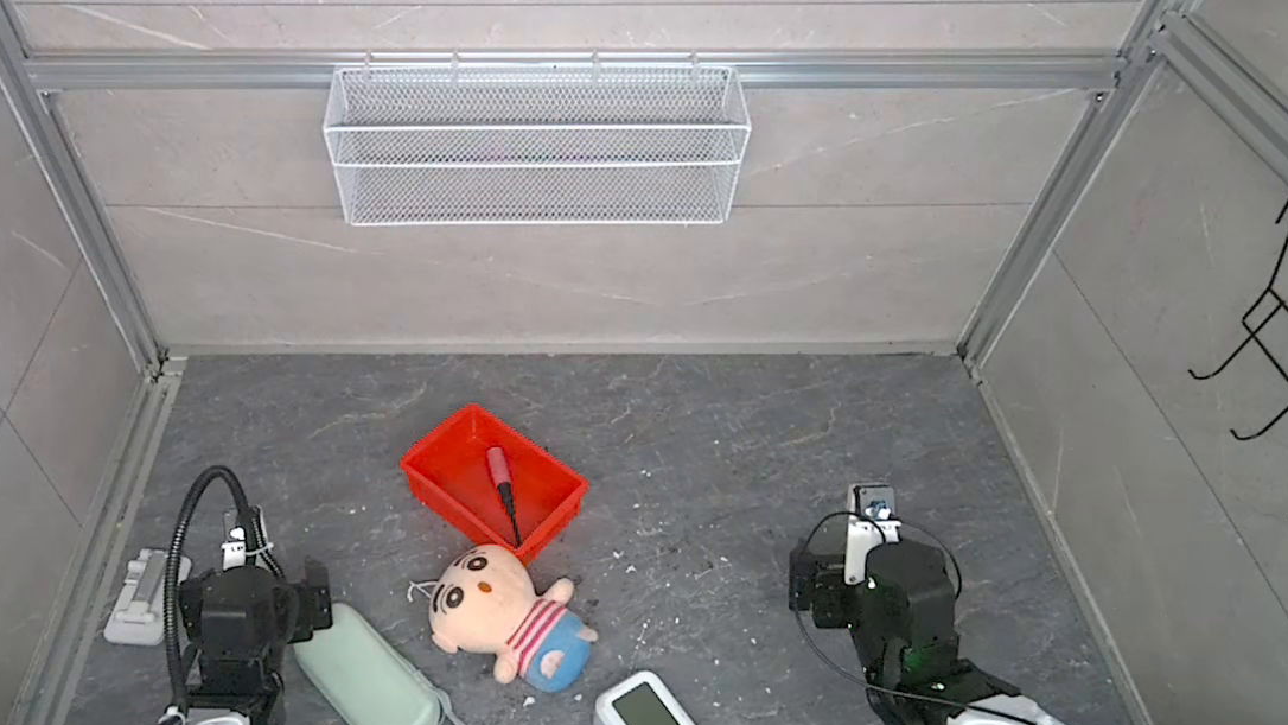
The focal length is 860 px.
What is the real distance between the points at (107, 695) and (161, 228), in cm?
57.4
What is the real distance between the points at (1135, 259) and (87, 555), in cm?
128.8
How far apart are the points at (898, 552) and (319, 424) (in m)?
0.745
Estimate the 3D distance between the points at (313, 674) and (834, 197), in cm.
83.6
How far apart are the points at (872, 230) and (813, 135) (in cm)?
18.2
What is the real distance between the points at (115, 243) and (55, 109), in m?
0.190
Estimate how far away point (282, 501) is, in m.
1.074
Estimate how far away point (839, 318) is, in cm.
124.6
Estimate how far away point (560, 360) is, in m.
1.225
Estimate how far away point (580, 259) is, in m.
1.144
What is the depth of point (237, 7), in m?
0.902
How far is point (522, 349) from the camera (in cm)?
125.7
